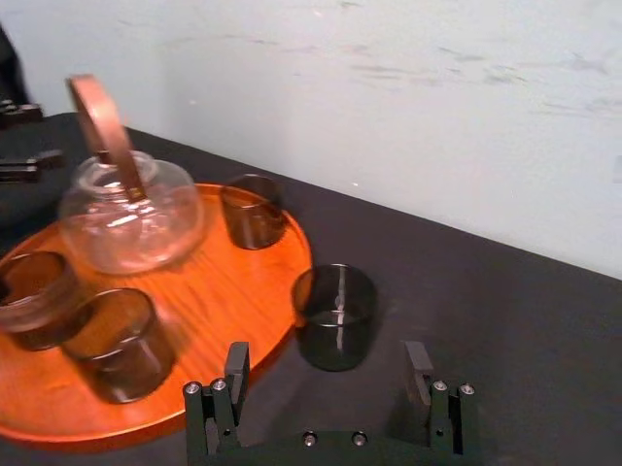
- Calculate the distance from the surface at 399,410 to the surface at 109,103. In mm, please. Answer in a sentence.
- The straight-line distance between the surface at 399,410 and the surface at 109,103 is 333 millimetres.
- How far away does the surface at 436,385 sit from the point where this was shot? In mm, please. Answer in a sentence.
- The z-distance from the camera to the surface at 436,385 is 154 millimetres.
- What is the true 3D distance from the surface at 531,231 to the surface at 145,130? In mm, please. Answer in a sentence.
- The segment joining the surface at 531,231 and the surface at 145,130 has a length of 666 millimetres.
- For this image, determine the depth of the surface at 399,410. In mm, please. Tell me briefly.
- The surface at 399,410 sits 274 millimetres from the camera.
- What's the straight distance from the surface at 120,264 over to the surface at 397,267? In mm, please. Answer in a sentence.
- Going straight from the surface at 120,264 to the surface at 397,267 covers 276 millimetres.
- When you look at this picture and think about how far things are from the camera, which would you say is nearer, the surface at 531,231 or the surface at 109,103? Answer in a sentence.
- In the comparison between the surface at 531,231 and the surface at 109,103, the closer to the camera is the surface at 109,103.
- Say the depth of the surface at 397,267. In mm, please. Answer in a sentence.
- Relative to the camera, the surface at 397,267 sits at a depth of 392 millimetres.
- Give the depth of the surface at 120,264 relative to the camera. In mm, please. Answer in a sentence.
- Seen from the camera, the surface at 120,264 lies at a depth of 373 millimetres.
